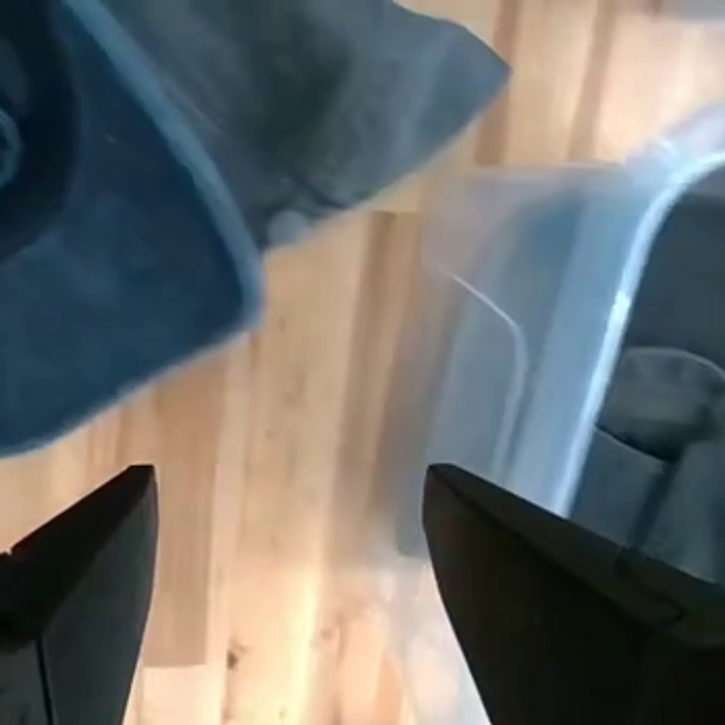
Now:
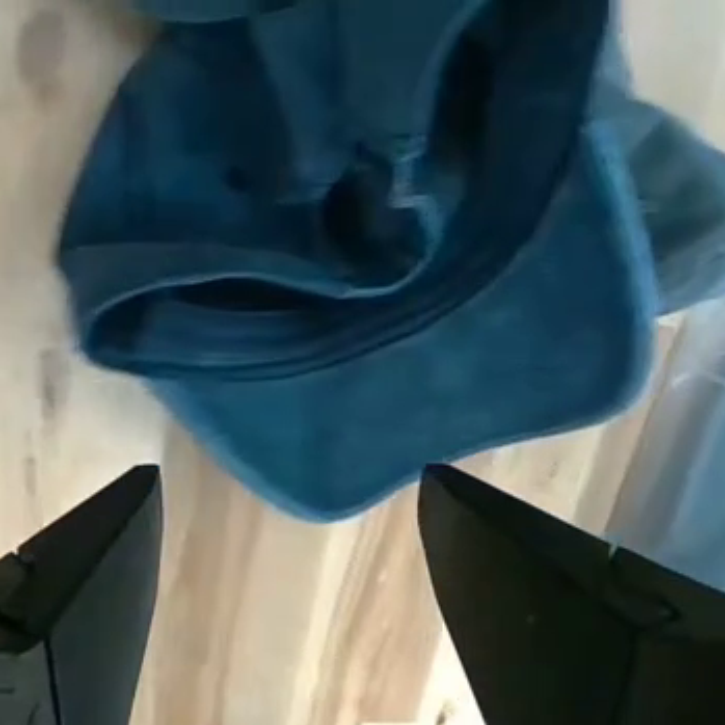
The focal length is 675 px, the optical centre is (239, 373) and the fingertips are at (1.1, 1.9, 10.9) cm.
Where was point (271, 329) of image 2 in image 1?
out of view
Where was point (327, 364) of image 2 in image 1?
out of view
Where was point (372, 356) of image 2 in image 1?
[2, 269]
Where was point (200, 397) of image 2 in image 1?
out of view
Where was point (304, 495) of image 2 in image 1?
out of view
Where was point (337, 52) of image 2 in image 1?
out of view
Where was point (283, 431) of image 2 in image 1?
out of view
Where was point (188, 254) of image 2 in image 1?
out of view
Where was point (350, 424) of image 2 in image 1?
[3, 351]
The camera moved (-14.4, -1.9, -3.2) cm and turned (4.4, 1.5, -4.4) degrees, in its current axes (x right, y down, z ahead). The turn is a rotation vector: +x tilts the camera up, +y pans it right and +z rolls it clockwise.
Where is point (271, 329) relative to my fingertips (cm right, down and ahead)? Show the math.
Same point in image 1: out of view, so can't triangulate
Estimated depth ≈ 24.9 cm
Right of the camera = (x − centre x) × depth / focal length = (271 − 239) × 24.9 / 675 = 1.2 cm
Down from the camera = (y − centre y) × depth / focal length = (329 − 373) × 24.9 / 675 = -1.6 cm
From the fingertips = (right, down, depth) − fingertips = (1.2, -1.6, 24.9) − (1.1, 1.9, 10.9) = (0.1, -3.5, 14.0) cm
If I closed now, would that point be between the fingertips? no
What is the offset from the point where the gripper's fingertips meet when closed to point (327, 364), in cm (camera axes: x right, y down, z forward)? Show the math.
Same point in image 1: out of view, so can't triangulate
Estimated depth ≈ 25.6 cm
Right of the camera = (x − centre x) × depth / focal length = (327 − 239) × 25.6 / 675 = 3.3 cm
Down from the camera = (y − centre y) × depth / focal length = (364 − 373) × 25.6 / 675 = -0.3 cm
From the fingertips = (right, down, depth) − fingertips = (3.3, -0.3, 25.6) − (1.1, 1.9, 10.9) = (2.2, -2.2, 14.7) cm
If I closed now, would that point be between the fingertips? no
